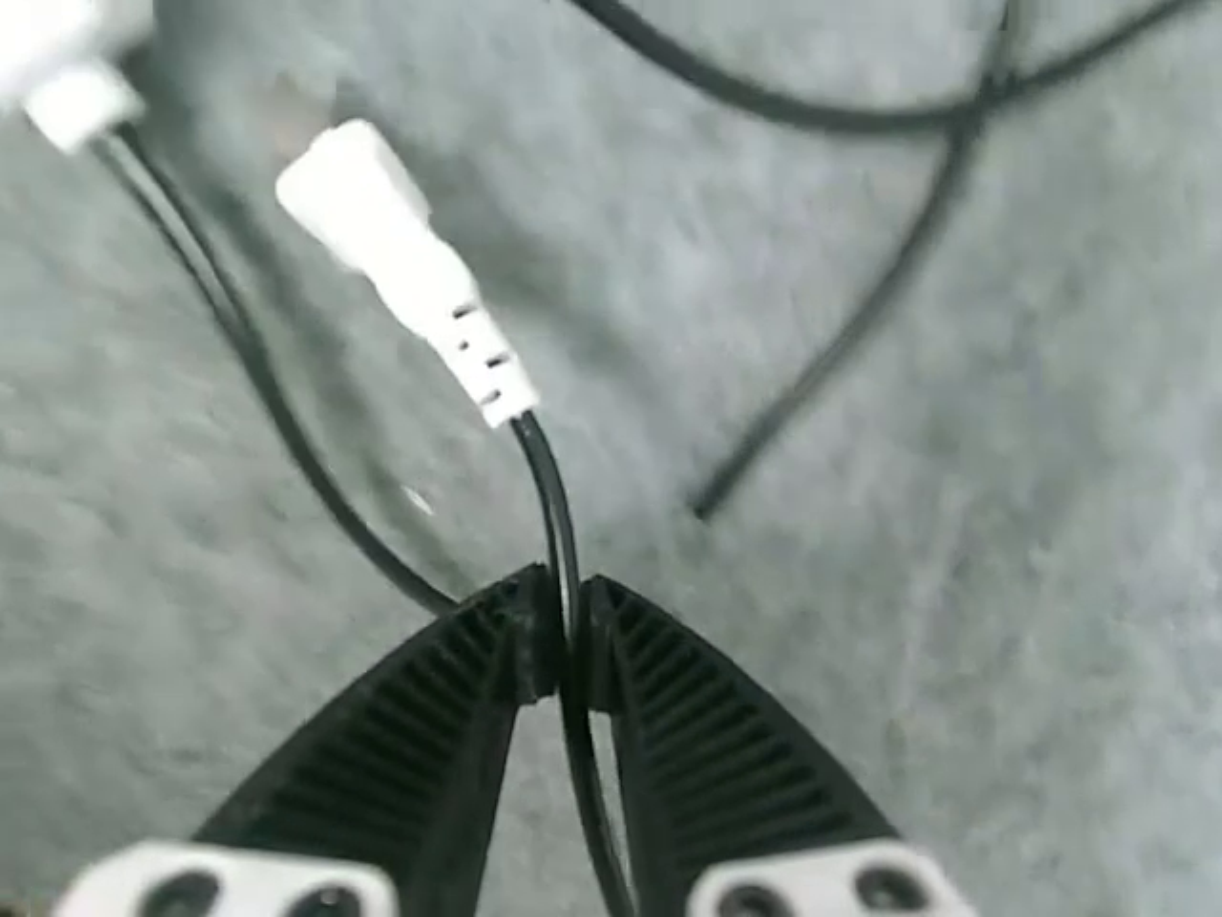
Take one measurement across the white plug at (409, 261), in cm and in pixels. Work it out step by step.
True span ~ 4.0 cm
Opposite edges: (310, 145), (533, 406)
Apparent span = sqrt((533 - 310)**2 + (406 - 145)**2) = 343 px
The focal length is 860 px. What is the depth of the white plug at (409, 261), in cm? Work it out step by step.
Depth = focal length * true span / apparent span = 860 * 4.0 / 343 = 10.0 cm
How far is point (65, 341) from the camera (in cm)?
12.7
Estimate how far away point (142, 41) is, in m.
0.11
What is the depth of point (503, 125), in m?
0.12
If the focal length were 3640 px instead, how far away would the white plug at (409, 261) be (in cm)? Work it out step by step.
Depth = focal length * true span / apparent span = 3640 * 4.0 / 343 = 42.4 cm
